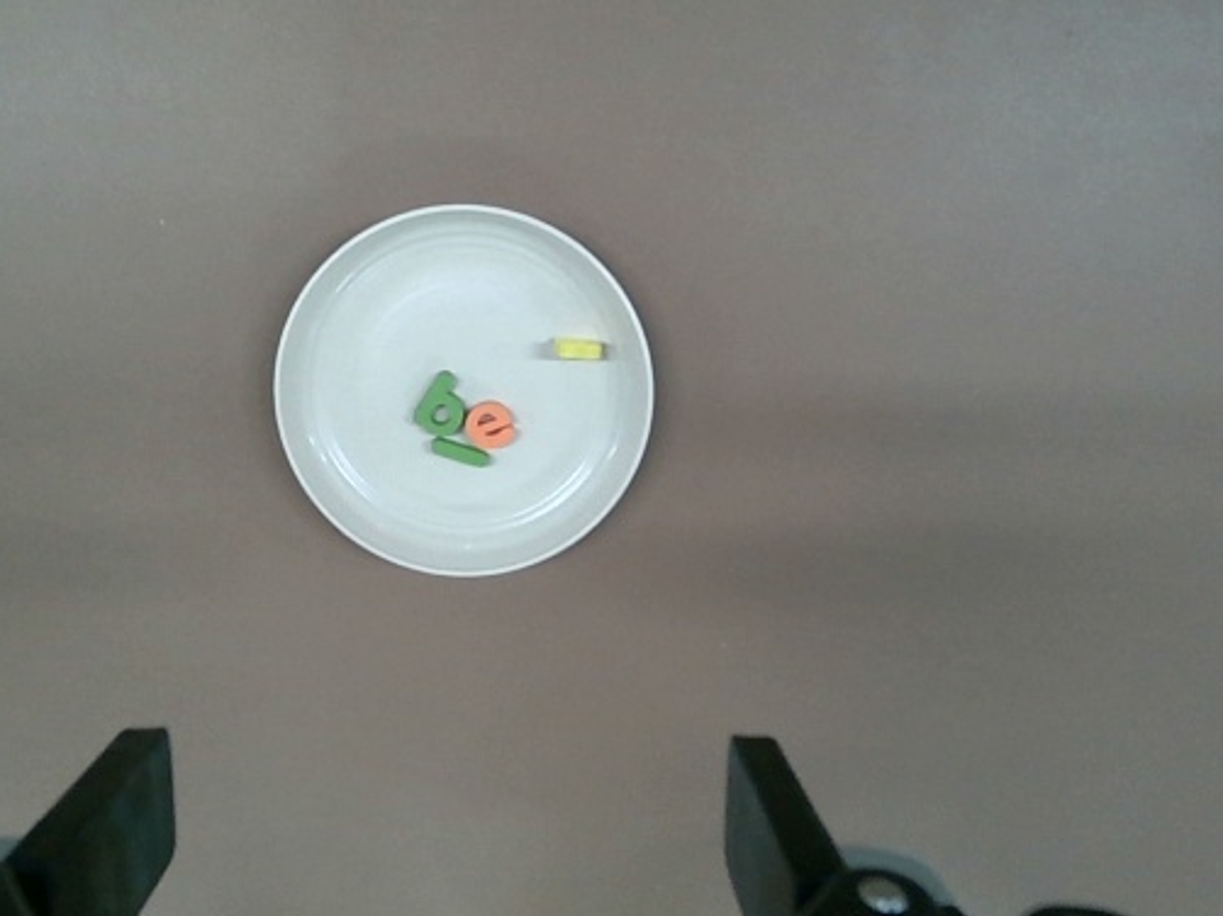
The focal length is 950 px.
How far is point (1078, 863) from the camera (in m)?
0.573
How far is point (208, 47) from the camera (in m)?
0.478
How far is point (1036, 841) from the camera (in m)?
0.571
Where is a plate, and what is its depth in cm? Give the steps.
Location: (468, 293)
Endpoints: (331, 258), (596, 523)
Size in the image = sqrt((596 - 331)^2 + (523 - 258)^2) = 375 px
Physical size ≈ 19.8 cm
Depth = focal length * physical size / size in the image = 950 * 19.8 / 375 = 50.2 cm
